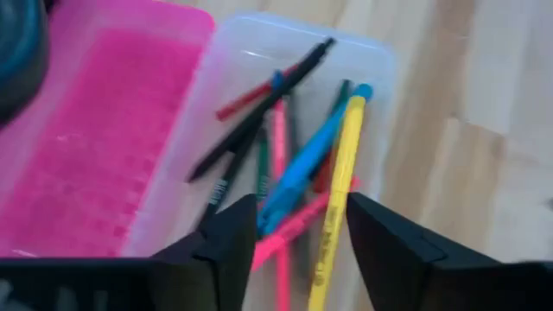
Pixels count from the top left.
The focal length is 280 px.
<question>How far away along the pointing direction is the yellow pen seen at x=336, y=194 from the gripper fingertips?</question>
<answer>About 68 millimetres along the axis.</answer>
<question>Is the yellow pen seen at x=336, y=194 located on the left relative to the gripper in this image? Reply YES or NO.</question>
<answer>NO</answer>
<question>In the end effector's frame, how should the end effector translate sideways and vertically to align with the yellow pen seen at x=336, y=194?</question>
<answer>You'd move 28 millimetres to the right and 30 millimetres down.</answer>
